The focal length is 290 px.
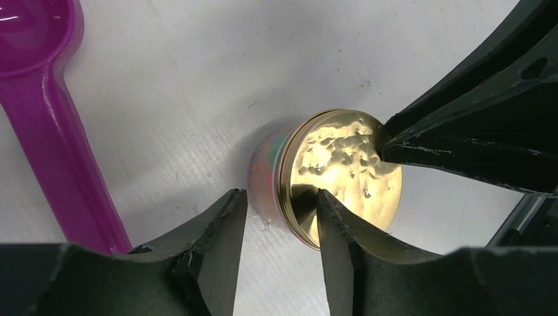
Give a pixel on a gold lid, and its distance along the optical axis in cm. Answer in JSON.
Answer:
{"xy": [342, 171], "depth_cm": 16.2}

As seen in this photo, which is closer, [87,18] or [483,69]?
[483,69]

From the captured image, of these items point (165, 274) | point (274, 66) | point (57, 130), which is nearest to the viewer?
point (165, 274)

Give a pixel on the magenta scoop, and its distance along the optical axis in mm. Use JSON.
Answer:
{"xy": [46, 112], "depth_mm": 126}

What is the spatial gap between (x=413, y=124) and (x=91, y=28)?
7.86 inches

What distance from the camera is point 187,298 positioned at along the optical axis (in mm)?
63

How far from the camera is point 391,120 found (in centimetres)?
17.7

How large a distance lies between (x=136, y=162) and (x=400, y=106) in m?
0.238

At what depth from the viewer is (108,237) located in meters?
0.144

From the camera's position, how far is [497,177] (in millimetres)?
146

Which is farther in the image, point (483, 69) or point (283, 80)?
point (283, 80)

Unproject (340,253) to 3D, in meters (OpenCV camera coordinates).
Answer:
(0.017, 0.027, 0.083)

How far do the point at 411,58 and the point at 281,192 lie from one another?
22.6cm

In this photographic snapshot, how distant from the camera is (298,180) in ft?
0.499

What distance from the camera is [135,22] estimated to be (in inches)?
7.01

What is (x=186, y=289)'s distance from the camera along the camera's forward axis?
61mm

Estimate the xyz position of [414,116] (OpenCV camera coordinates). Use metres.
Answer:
(0.077, -0.026, 0.168)

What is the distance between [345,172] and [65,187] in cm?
14.1

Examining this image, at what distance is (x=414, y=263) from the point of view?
0.041 metres
